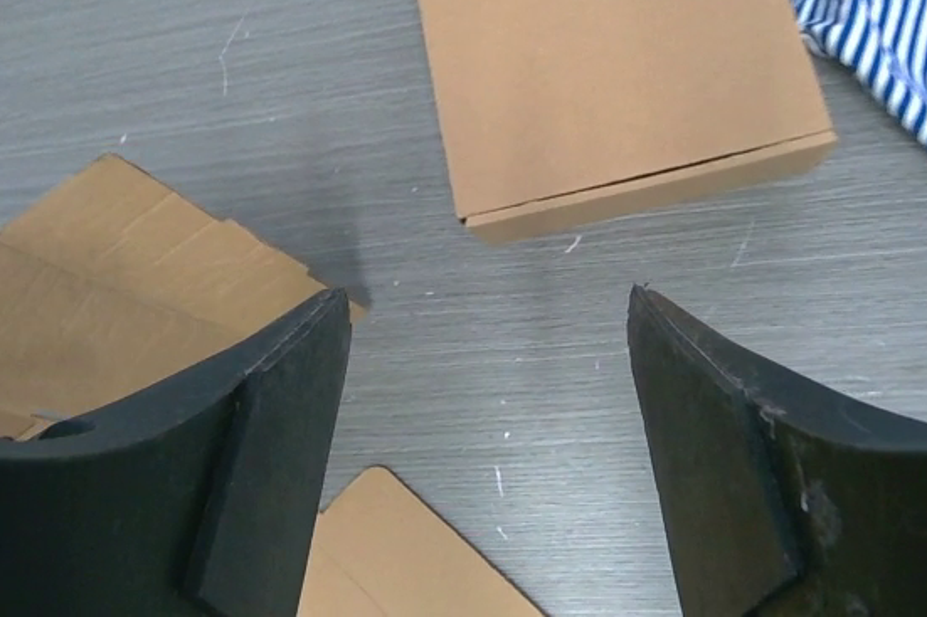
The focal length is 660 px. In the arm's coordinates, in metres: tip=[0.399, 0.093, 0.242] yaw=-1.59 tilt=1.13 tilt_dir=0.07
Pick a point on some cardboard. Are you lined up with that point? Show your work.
Cardboard: pixel (387, 558)
Where the gripper would land if lowered vertically: (565, 353)
Offset right in the image ≈ -0.101 m
Offset up in the image ≈ -0.111 m
Image right, in the arm's axes = (cos(yaw), sin(yaw)) = (cos(-1.59), sin(-1.59)) = (-0.019, -1.000)
Image up, in the arm's axes = (-sin(yaw), cos(yaw)) = (1.000, -0.019)
Move = offset right × image right + offset up × image up = -0.101 × (-0.019, -1.000) + (-0.111) × (1.000, -0.019) = (-0.109, 0.103) m
Target = tip + move = (0.399, 0.093) + (-0.109, 0.103) = (0.290, 0.196) m
Distance to move = √((-0.109)² + 0.103²) = 0.150 m
Lined up (within 0.02 m)? 0.150 ≥ 0.02, so no
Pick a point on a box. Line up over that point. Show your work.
Box: pixel (623, 66)
Where the gripper would land if lowered vertically: (565, 353)
Offset right in the image ≈ 0.038 m
Offset up in the image ≈ 0.137 m
Image right, in the arm's axes = (cos(yaw), sin(yaw)) = (cos(-1.59), sin(-1.59)) = (-0.019, -1.000)
Image up, in the arm's axes = (-sin(yaw), cos(yaw)) = (1.000, -0.019)
Move = offset right × image right + offset up × image up = 0.038 × (-0.019, -1.000) + 0.137 × (1.000, -0.019) = (0.136, -0.041) m
Target = tip + move = (0.399, 0.093) + (0.136, -0.041) = (0.535, 0.052) m
Distance to move = √(0.136² + (-0.041)²) = 0.142 m
Lined up before moving (within 0.02 m)? 0.142 ≥ 0.02, so no
